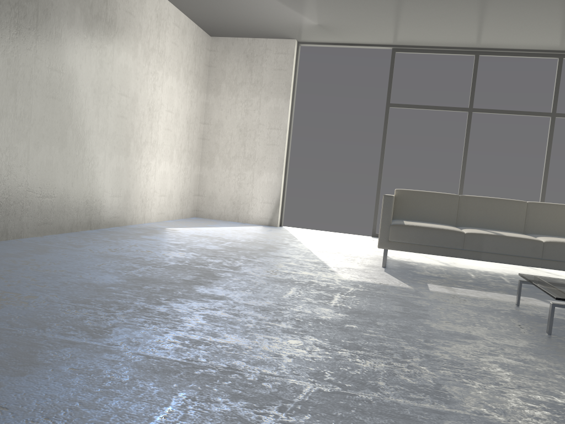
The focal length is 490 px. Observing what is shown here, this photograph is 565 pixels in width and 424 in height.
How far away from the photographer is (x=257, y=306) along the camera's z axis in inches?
94.1

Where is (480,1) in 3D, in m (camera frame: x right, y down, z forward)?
(1.89, -2.00, 4.66)

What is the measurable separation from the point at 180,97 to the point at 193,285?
3.86m

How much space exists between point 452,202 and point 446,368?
2.87 m

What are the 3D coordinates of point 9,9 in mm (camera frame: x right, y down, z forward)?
(-1863, -1382, 3335)

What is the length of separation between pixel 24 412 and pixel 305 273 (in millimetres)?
2334

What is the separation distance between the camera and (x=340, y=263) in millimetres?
4009

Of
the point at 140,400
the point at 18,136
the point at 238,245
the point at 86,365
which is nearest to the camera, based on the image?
the point at 140,400

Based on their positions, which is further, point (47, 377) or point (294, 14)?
point (294, 14)

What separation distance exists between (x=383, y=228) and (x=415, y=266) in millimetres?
513

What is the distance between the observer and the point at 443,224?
4.19 m

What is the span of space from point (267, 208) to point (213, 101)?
1.66 metres

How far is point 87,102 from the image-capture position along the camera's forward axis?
427 cm

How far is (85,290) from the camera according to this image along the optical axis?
7.80ft

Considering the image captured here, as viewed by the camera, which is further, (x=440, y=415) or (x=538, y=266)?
(x=538, y=266)

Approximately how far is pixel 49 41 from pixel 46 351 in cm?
297

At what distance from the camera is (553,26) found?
510 cm

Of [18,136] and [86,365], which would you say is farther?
[18,136]

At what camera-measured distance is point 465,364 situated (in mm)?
1837

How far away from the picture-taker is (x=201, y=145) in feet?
22.4

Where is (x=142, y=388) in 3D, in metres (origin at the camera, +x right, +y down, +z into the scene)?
(-0.39, 0.50, 1.37)

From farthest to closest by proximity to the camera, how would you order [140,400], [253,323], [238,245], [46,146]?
1. [238,245]
2. [46,146]
3. [253,323]
4. [140,400]

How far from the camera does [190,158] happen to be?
6.49 meters
